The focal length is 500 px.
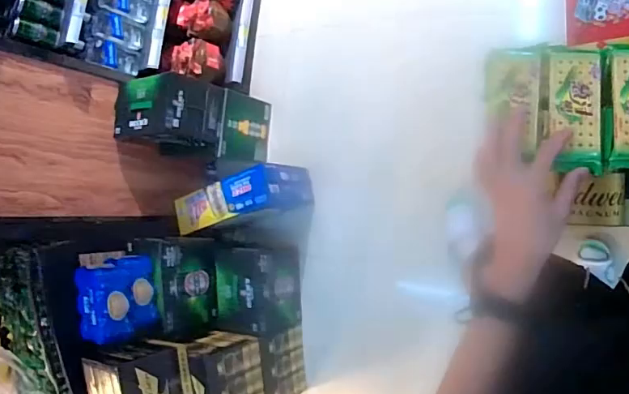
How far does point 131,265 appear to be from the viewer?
4.266 ft

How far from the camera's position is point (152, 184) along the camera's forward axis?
155.6 centimetres

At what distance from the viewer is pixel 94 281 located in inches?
47.50

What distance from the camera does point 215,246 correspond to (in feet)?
5.02

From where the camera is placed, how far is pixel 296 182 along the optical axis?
63.92 inches

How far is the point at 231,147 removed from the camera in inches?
66.00

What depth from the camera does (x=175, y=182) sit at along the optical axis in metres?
1.58

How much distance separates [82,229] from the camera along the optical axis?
1369mm
